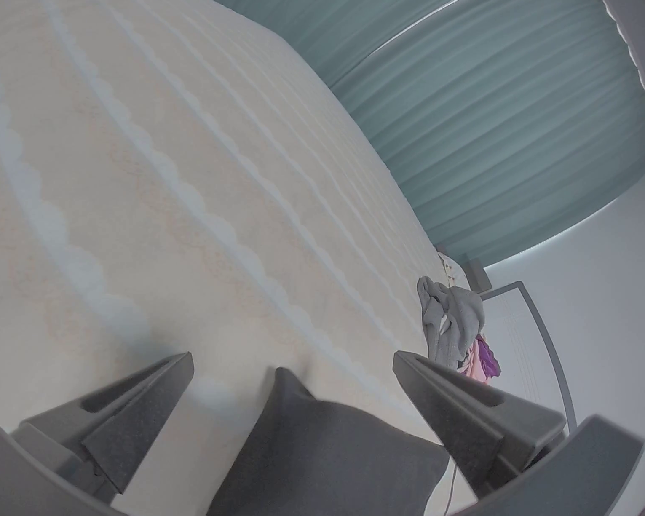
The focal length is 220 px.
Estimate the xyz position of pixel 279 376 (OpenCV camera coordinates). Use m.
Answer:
(-0.025, 0.072, 0.122)

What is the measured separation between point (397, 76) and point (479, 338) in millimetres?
1392

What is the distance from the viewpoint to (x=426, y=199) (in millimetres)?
1435

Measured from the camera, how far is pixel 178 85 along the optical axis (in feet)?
0.455

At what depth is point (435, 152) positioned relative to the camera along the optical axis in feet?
4.076

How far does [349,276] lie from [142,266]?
0.644ft

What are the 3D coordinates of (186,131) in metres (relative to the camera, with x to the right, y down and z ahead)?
(-0.102, -0.098, 0.132)

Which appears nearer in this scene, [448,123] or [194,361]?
[194,361]

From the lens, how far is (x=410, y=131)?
1.218 m

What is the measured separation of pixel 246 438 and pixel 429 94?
1595mm

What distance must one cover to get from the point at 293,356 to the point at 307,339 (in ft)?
0.064

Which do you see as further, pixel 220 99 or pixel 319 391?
pixel 220 99

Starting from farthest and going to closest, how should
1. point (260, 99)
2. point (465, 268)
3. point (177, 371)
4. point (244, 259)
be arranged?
1. point (465, 268)
2. point (260, 99)
3. point (244, 259)
4. point (177, 371)

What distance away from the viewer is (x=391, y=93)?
1118 mm

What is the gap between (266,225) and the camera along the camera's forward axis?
166 millimetres

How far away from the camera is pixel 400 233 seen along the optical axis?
1.821 feet

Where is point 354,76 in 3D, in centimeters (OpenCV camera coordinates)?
(23.0, -111.4, 110.6)

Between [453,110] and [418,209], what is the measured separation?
27.16 inches

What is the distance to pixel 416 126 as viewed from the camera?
1.193 m

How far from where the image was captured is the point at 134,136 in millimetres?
96

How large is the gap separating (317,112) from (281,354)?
20.50 inches

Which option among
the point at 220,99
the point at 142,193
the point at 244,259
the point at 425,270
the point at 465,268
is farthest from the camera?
the point at 465,268
